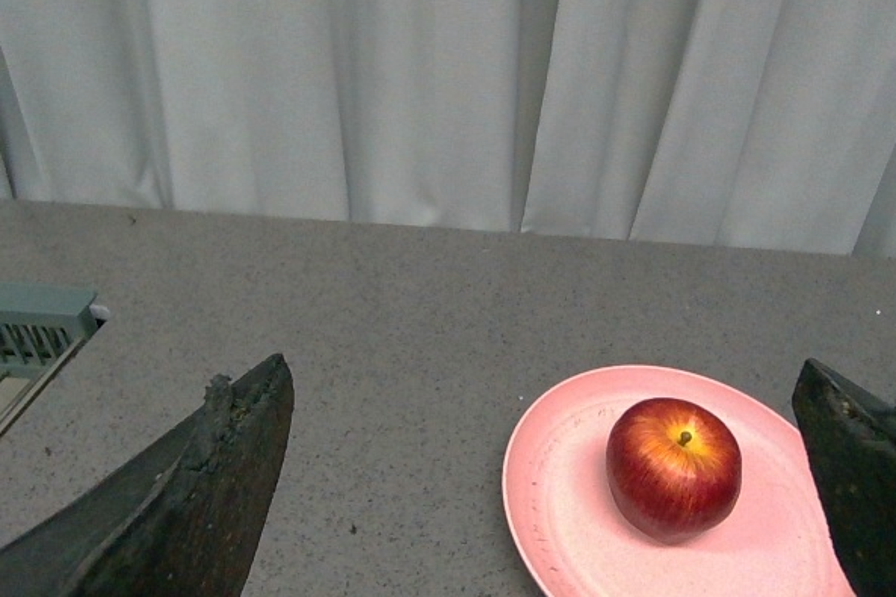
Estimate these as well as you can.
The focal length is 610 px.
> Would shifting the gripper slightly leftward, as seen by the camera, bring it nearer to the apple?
no
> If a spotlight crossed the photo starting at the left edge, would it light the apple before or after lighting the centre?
after
